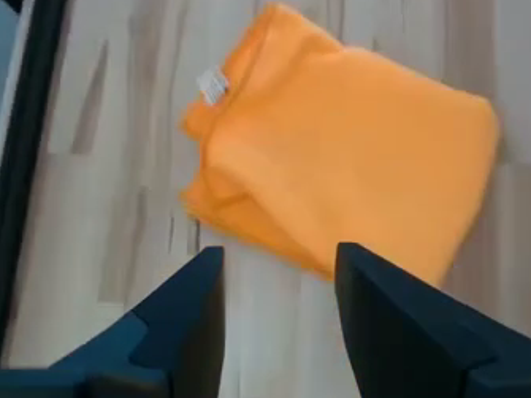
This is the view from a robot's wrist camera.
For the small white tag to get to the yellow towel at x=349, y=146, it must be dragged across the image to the right.
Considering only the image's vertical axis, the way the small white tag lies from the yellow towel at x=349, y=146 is up.
